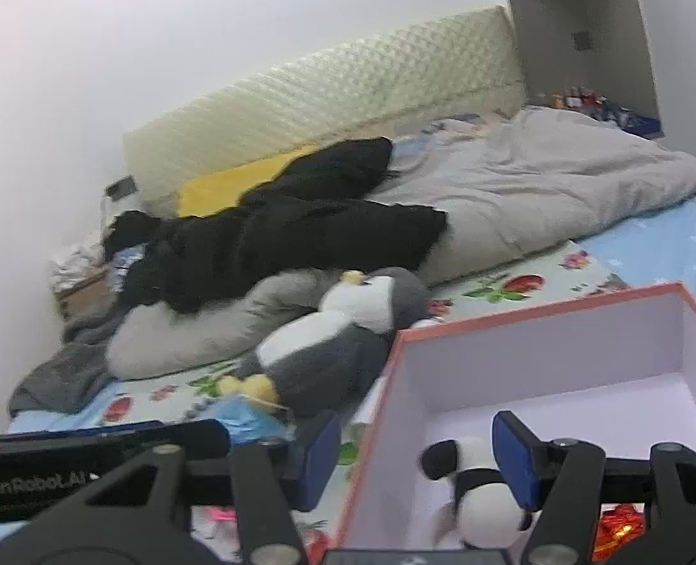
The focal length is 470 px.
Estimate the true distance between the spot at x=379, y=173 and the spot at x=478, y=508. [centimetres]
87.6 centimeters
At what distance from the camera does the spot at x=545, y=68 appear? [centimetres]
186.5 centimeters
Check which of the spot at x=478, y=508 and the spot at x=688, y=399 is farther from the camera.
The spot at x=688, y=399
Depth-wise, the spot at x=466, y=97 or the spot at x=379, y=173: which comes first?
The spot at x=379, y=173
